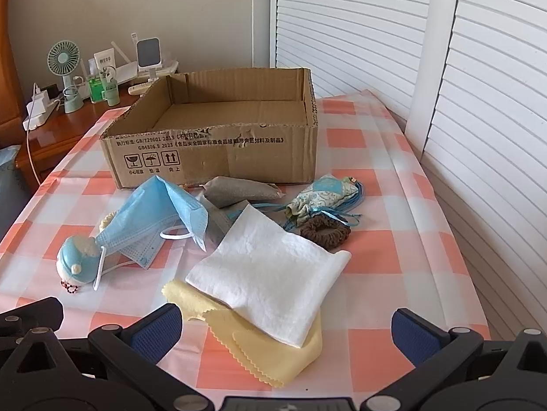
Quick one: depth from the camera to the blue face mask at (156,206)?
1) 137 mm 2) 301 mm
2)

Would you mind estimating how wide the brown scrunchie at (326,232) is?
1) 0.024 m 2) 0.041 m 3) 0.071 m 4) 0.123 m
2)

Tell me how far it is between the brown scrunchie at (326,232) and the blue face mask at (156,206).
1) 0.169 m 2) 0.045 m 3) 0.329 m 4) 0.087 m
1)

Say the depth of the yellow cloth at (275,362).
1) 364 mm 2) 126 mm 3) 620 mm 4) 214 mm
4)

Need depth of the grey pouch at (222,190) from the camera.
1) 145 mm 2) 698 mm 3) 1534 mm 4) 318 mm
4)

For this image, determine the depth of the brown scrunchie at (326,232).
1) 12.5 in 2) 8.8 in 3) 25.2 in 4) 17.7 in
1)

